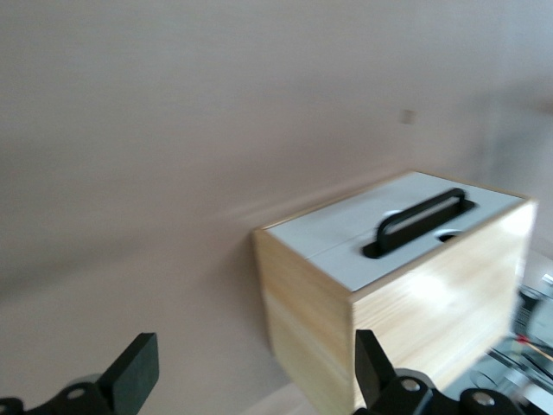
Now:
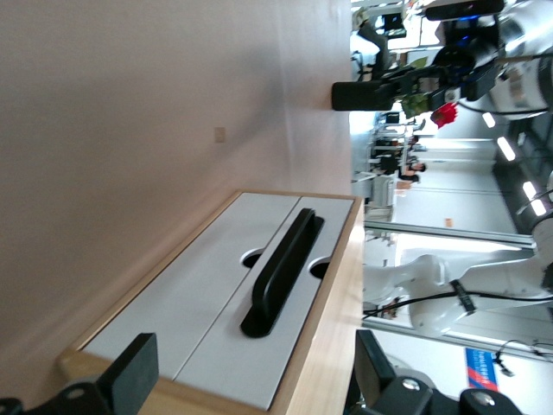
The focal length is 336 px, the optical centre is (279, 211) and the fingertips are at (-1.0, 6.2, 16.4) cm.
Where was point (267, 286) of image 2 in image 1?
[390, 229]
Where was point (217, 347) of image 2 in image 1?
[340, 253]
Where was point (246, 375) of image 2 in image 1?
[350, 272]
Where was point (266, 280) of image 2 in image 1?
[390, 222]
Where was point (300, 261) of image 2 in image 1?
[431, 226]
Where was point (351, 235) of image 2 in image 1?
[500, 223]
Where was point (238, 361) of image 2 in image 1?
[349, 264]
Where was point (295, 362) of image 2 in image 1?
[388, 277]
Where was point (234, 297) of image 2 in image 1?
[367, 233]
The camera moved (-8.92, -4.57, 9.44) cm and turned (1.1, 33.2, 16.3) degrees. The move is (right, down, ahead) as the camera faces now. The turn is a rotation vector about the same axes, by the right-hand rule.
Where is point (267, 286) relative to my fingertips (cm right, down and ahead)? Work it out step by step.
Match in image 1: (390, 229)
Lens distortion: small
With the camera's turn undone = (390, 229) rotated by (-1.1, -33.2, -16.3) degrees = (194, 232)
Parallax in x = 194 - 267 = -73 px
Pixels from centre = 194 - 279 = -85 px
Depth = (focal length * move right - pixels from centre * move ahead) / parallax = (336 * (-8.92) - (-85) * 9.44) / (-73) = (-2997.12 - (-802.4)) / (-73) = -2194.72 / (-73) = 30.1 cm
Right of the camera = (x - centre x) * depth / focal length = (267 - 279) * 30.1 / 336 = -1.1 cm
Down from the camera = (y - centre y) * depth / focal length = (286 - 211) * 30.1 / 336 = 6.7 cm
From the fingertips = (right, down, depth) - fingertips = (-1.1, 6.7, 30.1) - (-1.0, 6.2, 16.4) = (-0.1, 0.5, 13.7) cm
Between the fingers? no
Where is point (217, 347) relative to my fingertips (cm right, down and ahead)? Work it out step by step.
Match in image 1: (340, 253)
Lens distortion: small
With the camera's turn undone = (340, 253) rotated by (-1.1, -33.2, -16.3) degrees = (151, 272)
Parallax in y = 272 - 347 = -75 px
Pixels from centre = 272 - 211 = 61 px
Depth = (focal length * move down - pixels from centre * move ahead) / parallax = (336 * (-4.57) - 61 * 9.44) / (-75) = (-1535.52 - 575.84) / (-75) = -2111.36 / (-75) = 28.2 cm
Right of the camera = (x - centre x) * depth / focal length = (217 - 279) * 28.2 / 336 = -5.2 cm
Down from the camera = (y - centre y) * depth / focal length = (347 - 211) * 28.2 / 336 = 11.4 cm
From the fingertips = (right, down, depth) - fingertips = (-5.2, 11.4, 28.2) - (-1.0, 6.2, 16.4) = (-4.2, 5.2, 11.8) cm
Between the fingers? no
